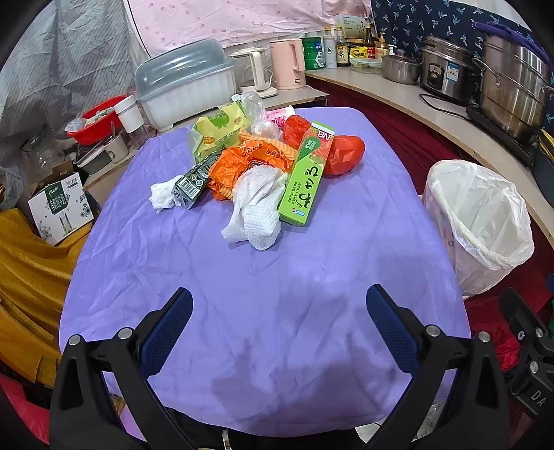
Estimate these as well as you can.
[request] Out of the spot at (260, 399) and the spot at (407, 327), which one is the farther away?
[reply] The spot at (260, 399) is further.
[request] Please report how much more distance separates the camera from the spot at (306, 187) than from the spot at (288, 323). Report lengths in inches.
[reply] 2.6 inches more distance.
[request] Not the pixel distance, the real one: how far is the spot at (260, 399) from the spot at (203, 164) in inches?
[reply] It comes to 13.2 inches.
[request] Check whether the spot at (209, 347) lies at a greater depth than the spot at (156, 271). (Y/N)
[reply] N.
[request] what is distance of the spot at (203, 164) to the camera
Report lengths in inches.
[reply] Its depth is about 12.7 inches.
